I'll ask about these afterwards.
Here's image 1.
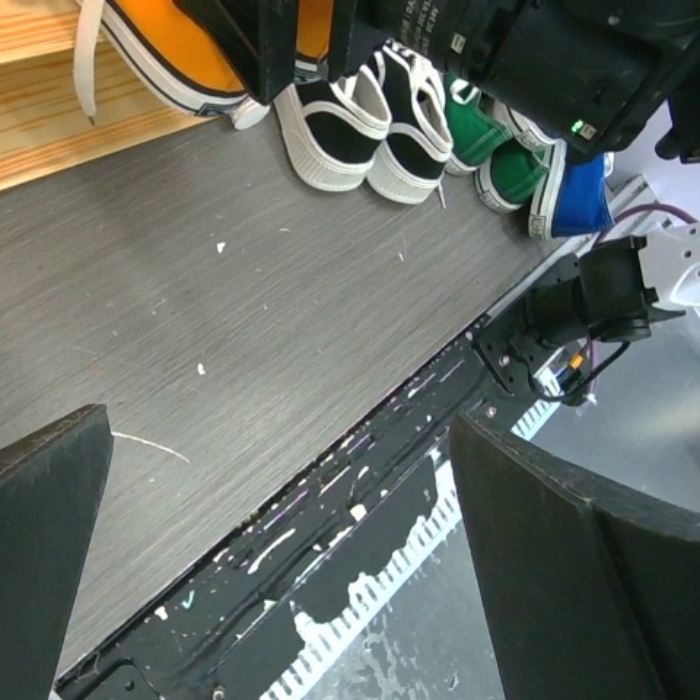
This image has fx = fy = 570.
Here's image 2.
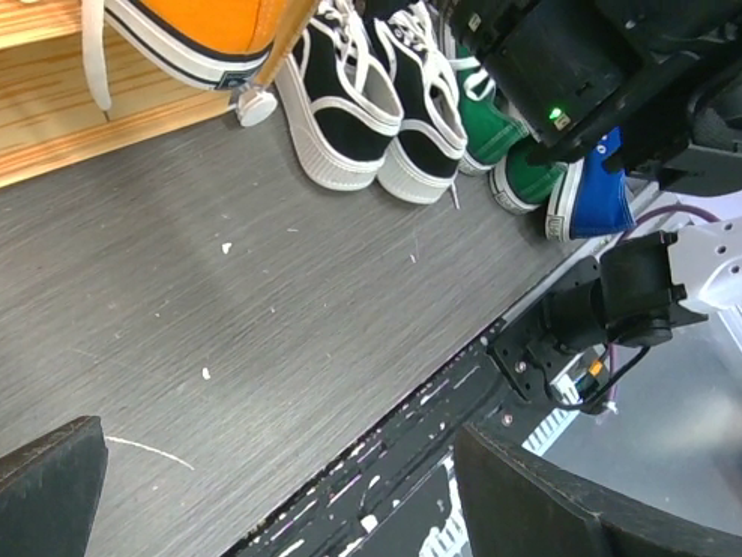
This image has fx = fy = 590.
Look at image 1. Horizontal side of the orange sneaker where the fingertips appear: right
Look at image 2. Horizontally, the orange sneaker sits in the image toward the left.
